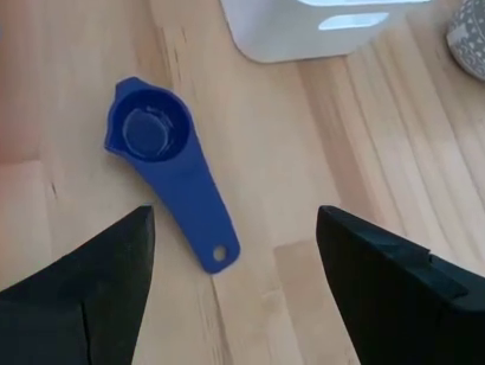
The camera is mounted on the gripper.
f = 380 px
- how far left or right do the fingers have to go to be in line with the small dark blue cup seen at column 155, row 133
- Left: 4.5 centimetres
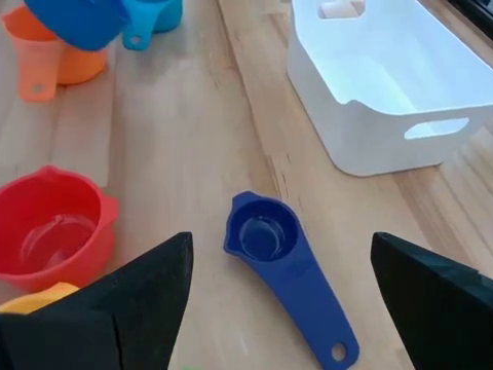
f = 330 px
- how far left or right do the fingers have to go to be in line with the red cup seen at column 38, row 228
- Left: 16.9 centimetres
